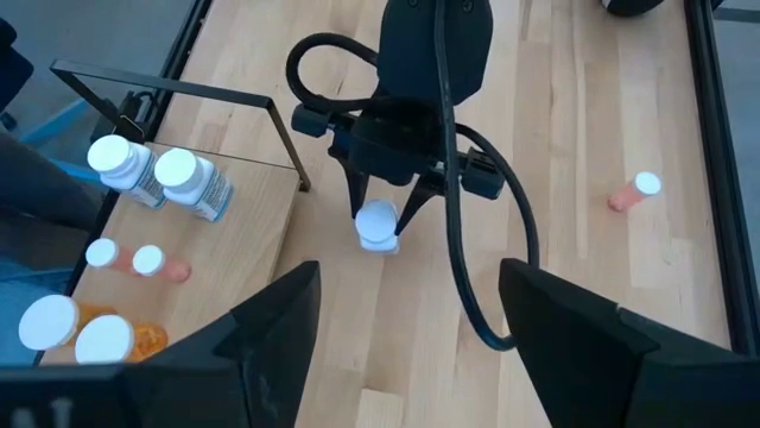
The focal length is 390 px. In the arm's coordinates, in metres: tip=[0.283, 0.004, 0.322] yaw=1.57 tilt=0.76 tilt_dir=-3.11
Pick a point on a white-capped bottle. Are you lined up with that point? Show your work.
White-capped bottle: at (122, 159)
Spot straight below the gripper: (396, 348)
Offset right in the picture ≈ -0.258 m
Offset up in the picture ≈ 0.157 m
Picture right, in the arm's axes = (cos(yaw), sin(yaw)) = (cos(1.57), sin(1.57)) = (0.001, 1.000)
Picture up, in the arm's axes = (-sin(yaw), cos(yaw)) = (-1.000, 0.001)
Move = offset right · picture right + offset up · picture up = -0.258 · (0.001, 1.000) + 0.157 · (-1.000, 0.001) = (-0.157, -0.258) m
New position = tip + move = (0.283, 0.004) + (-0.157, -0.258) = (0.126, -0.254) m
Length of the move = √((-0.157)² + (-0.258)²) = 0.302 m
Lined up (within 0.02 m)? 0.302 ≥ 0.02, so no
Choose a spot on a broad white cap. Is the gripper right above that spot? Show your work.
Broad white cap: at (51, 315)
Spot straight below the gripper: (396, 348)
Offset right in the picture ≈ -0.301 m
Offset up in the picture ≈ 0.018 m
Picture right, in the arm's axes = (cos(yaw), sin(yaw)) = (cos(1.57), sin(1.57)) = (0.001, 1.000)
Picture up, in the arm's axes = (-sin(yaw), cos(yaw)) = (-1.000, 0.001)
Move = offset right · picture right + offset up · picture up = -0.301 · (0.001, 1.000) + 0.018 · (-1.000, 0.001) = (-0.018, -0.301) m
New position = tip + move = (0.283, 0.004) + (-0.018, -0.301) = (0.265, -0.297) m
Length of the move = √((-0.018)² + (-0.301)²) = 0.302 m
Lined up (within 0.02 m)? 0.302 ≥ 0.02, so no
